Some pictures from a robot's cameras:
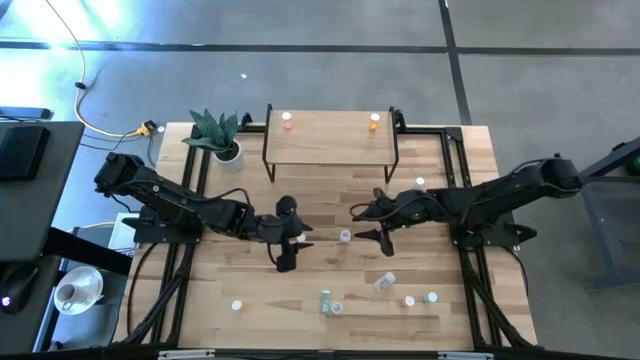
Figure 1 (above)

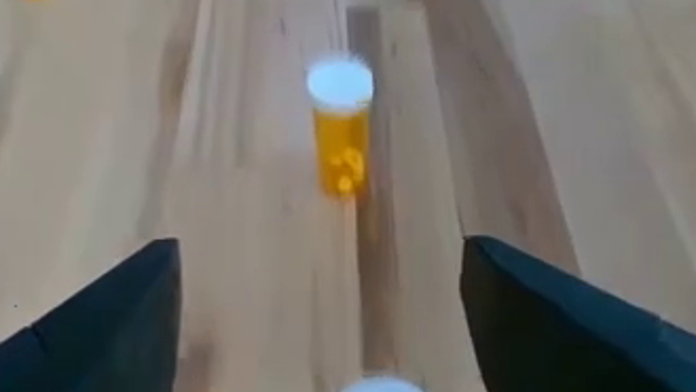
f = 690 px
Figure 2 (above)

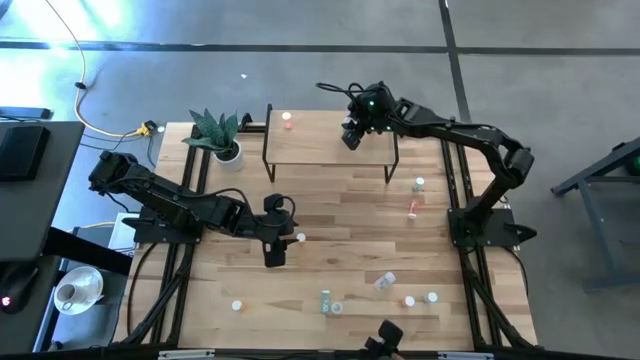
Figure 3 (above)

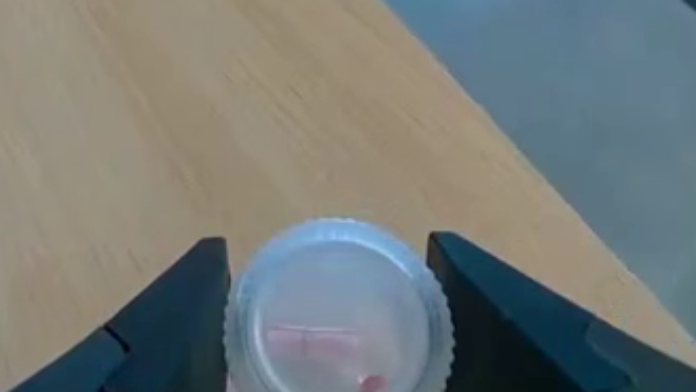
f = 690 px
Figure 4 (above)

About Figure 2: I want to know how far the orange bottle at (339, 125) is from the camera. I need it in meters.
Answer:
0.272 m
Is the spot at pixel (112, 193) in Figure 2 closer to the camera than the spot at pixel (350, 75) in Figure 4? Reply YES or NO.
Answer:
NO
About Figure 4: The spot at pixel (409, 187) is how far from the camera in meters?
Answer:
0.176 m
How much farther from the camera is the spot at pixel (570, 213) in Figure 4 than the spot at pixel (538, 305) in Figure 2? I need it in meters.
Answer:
0.094 m
